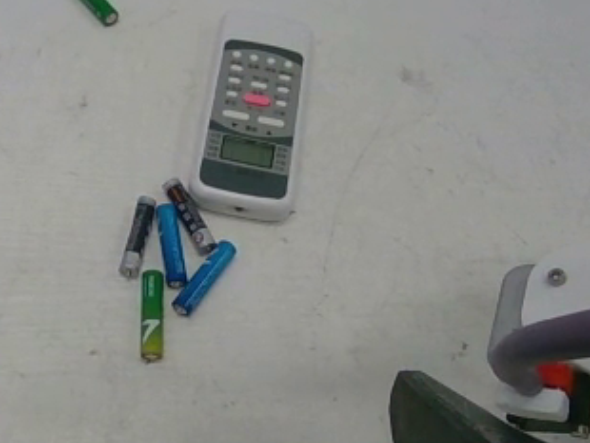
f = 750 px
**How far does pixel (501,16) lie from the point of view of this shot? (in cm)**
50.4 centimeters.

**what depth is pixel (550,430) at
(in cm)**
22.9 centimeters.

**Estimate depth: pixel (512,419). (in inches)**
9.4 inches.

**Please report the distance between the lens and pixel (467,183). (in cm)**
42.6 centimeters.

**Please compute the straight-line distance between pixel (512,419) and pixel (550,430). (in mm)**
12 millimeters.

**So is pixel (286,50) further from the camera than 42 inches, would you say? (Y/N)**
N.

